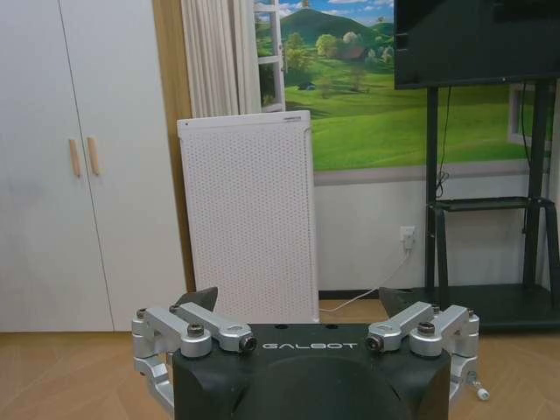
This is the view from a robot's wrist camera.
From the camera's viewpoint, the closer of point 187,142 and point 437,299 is point 187,142.
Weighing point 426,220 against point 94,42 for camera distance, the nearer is point 94,42.
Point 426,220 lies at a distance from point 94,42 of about six feet.
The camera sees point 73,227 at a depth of five feet.
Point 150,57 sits five feet from the camera.
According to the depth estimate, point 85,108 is five feet from the camera.
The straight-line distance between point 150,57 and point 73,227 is three feet.
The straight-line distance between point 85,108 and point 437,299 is six feet.
